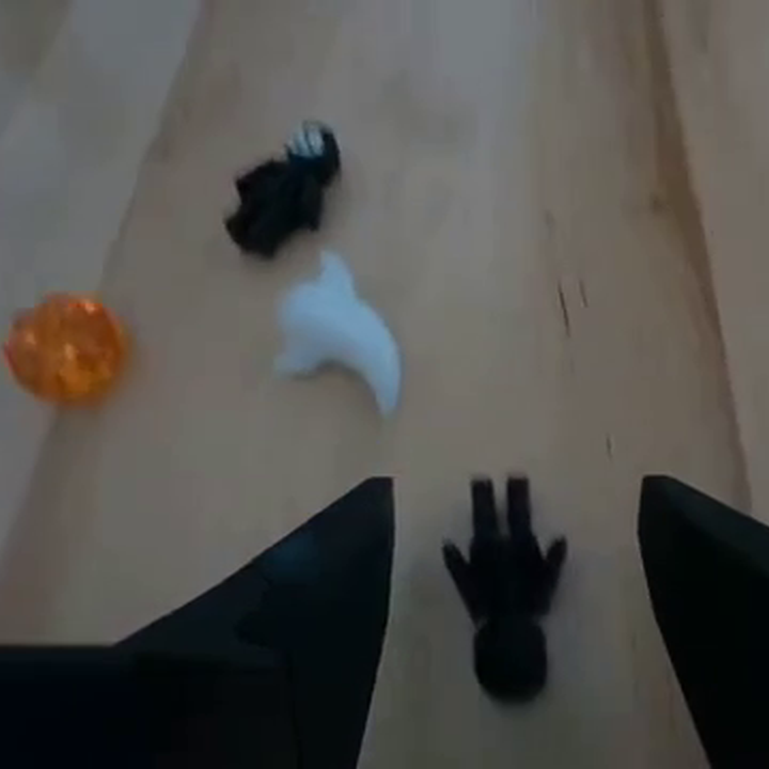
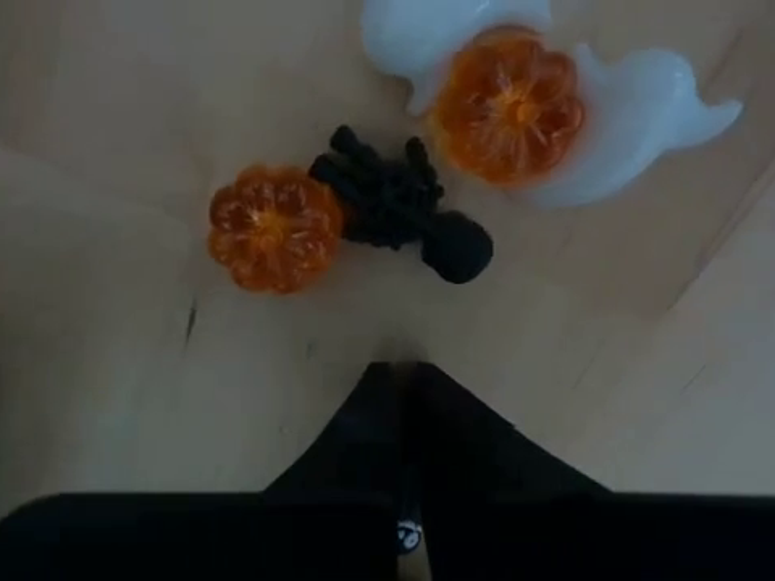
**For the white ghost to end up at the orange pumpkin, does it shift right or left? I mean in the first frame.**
left

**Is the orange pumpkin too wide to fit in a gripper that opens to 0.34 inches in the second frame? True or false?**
true

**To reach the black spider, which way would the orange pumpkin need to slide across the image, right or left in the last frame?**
right

